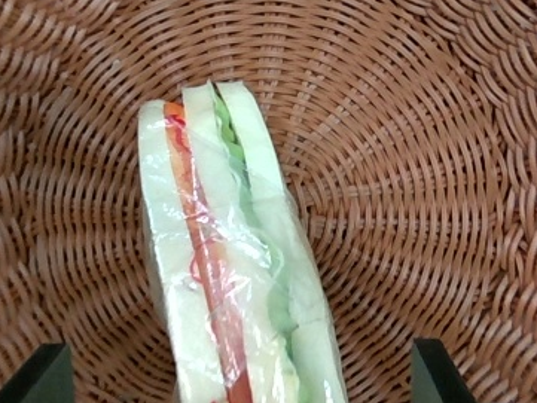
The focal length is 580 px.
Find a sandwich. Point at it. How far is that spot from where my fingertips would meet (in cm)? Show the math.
Where the fingertips would meet: at (238, 322), depth ≈ 16.3 cm
Sandwich: at (240, 293), depth ≈ 17.8 cm
Ahead = object depth - fingertip depth = 17.8 - 16.3 = 1.5 cm
Right of the fingertips ≈ -0.1 cm
Down from the fingertips ≈ -0.4 cm
Straight-line distance = sqrt(ahead^2 + right^2 + down^2) = sqrt(1.5^2 + (-0.1)^2 + (-0.4)^2) = 1.6 cm
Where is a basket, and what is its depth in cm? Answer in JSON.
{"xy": [455, 70], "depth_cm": 25.6}
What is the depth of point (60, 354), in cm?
13.8
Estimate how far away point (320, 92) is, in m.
0.256
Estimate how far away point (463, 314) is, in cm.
25.9
